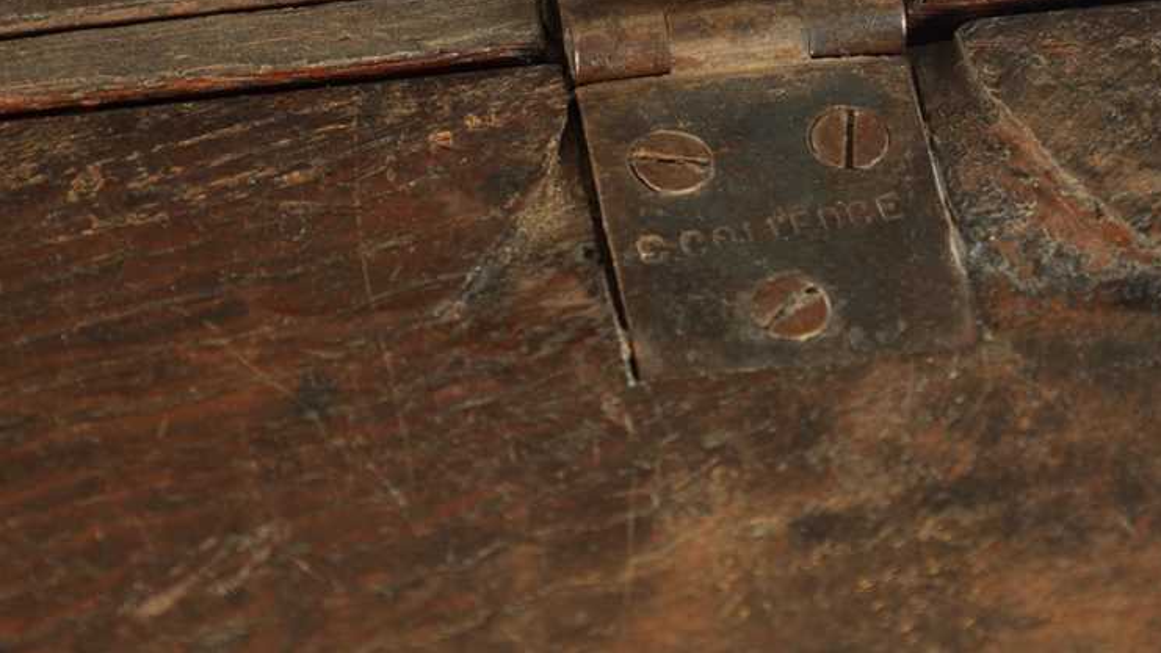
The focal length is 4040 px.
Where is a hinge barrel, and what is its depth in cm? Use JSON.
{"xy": [740, 32], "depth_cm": 44.6}
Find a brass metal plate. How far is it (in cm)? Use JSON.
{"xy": [776, 216], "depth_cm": 43.9}
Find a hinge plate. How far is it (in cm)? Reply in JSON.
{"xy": [730, 28], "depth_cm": 44.6}
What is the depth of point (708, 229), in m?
0.438
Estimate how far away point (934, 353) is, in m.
0.432
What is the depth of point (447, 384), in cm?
43.0
